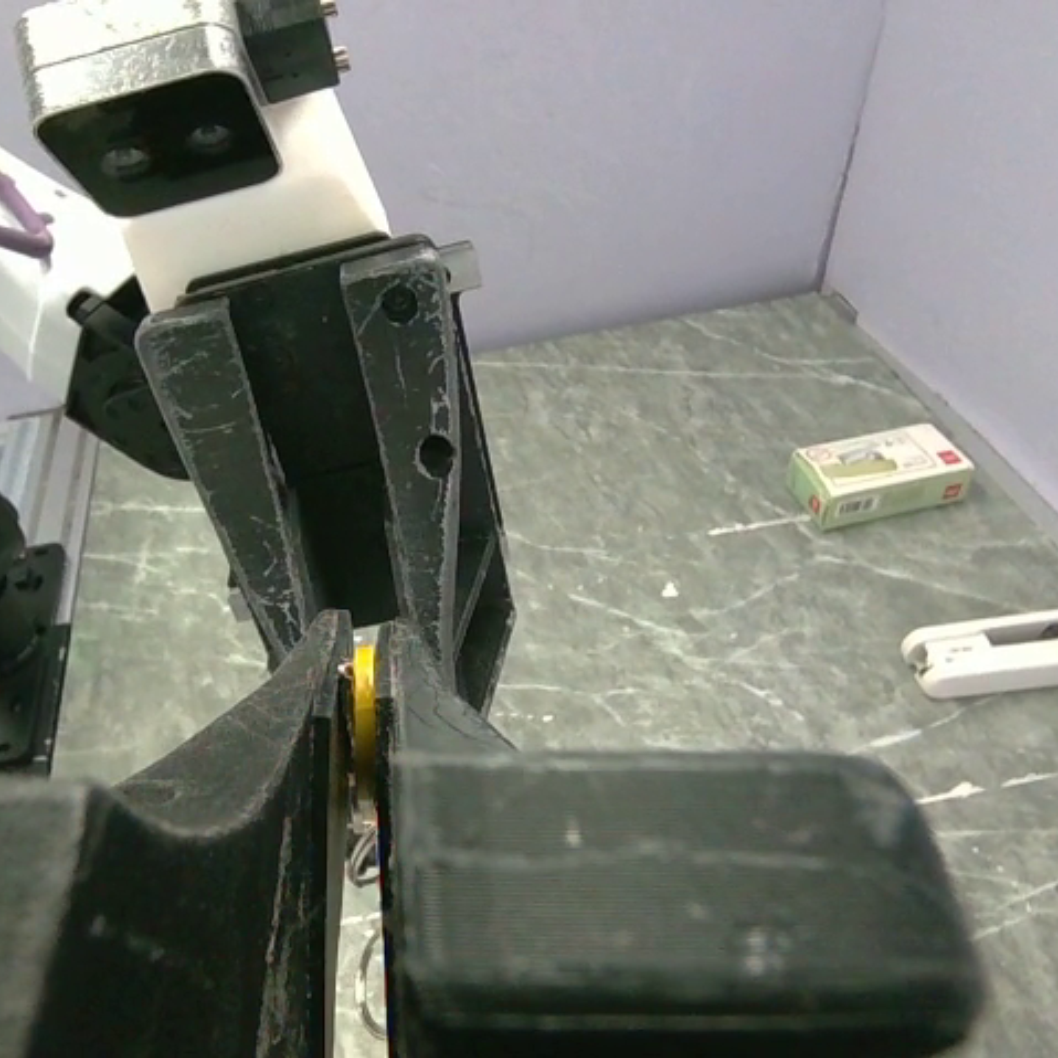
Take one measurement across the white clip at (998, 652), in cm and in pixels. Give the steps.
Real span ≈ 4.6 cm
Edges: (994, 616), (1004, 693)
Apparent span = √((1004 - 994)² + (693 - 616)²) = 78 px
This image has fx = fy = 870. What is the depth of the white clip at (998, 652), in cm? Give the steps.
Distance = focal length × real span / apparent span = 870 × 4.6 / 78 = 51.3 cm
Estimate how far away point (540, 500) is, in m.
0.690
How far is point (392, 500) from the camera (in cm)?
18.6
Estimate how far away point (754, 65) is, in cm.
71.5
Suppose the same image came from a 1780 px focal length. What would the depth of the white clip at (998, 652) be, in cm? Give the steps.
Distance = focal length × real span / apparent span = 1780 × 4.6 / 78 = 105.0 cm
